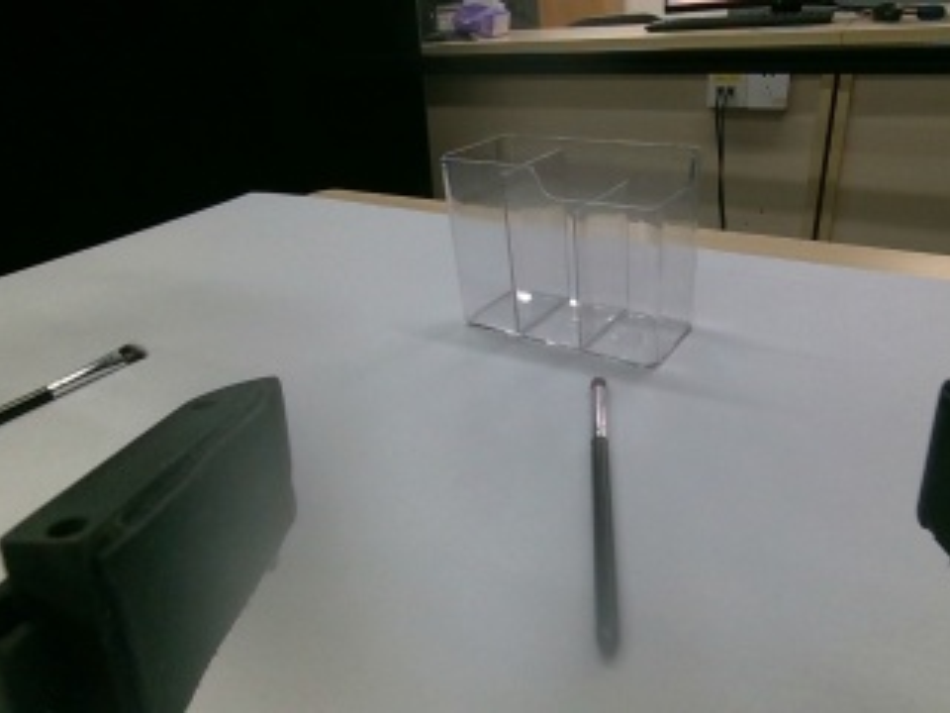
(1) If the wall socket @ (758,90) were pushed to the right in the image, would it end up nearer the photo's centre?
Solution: No.
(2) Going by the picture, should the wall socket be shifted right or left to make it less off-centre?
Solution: Left.
